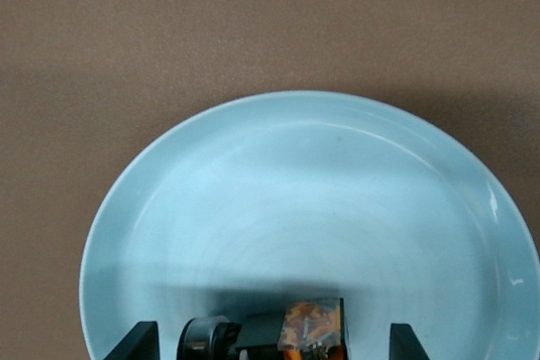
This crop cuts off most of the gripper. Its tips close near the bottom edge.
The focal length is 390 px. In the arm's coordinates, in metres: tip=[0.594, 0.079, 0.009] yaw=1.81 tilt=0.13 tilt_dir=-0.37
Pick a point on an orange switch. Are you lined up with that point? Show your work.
Orange switch: at (291, 359)
Where the gripper would land: (274, 344)
Error right in the image ≈ 0.010 m
Error up in the image ≈ 0.006 m (measured parallel to the ground, though from here the point appears below the landing spot)
Image right, in the arm's axes = (cos(yaw), sin(yaw)) = (cos(1.81), sin(1.81)) = (-0.237, 0.972)
Image up, in the arm's axes = (-sin(yaw), cos(yaw)) = (-0.972, -0.237)
Move = error right · image right + error up · image up = 0.010 · (-0.237, 0.972) + 0.006 · (-0.972, -0.237) = (-0.008, 0.008) m
Goal = tip + move = (0.594, 0.079) + (-0.008, 0.008) = (0.586, 0.087) m
Distance to move = √((-0.008)² + 0.008²) = 0.011 m
Lined up (within 0.02 m)? 0.011 < 0.02, so yes
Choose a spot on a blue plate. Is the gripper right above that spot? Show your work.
Blue plate: at (306, 194)
Where the gripper would land: (274, 344)
Error right in the image ≈ 0.014 m
Error up in the image ≈ 0.062 m
Image right, in the arm's axes = (cos(yaw), sin(yaw)) = (cos(1.81), sin(1.81)) = (-0.237, 0.972)
Image up, in the arm's axes = (-sin(yaw), cos(yaw)) = (-0.972, -0.237)
Move = error right · image right + error up · image up = 0.014 · (-0.237, 0.972) + 0.062 · (-0.972, -0.237) = (-0.064, -0.001) m
Goal = tip + move = (0.594, 0.079) + (-0.064, -0.001) = (0.530, 0.078) m
Distance to move = √((-0.064)² + (-0.001)²) = 0.064 m
Lined up (within 0.02 m)? 0.064 ≥ 0.02, so no
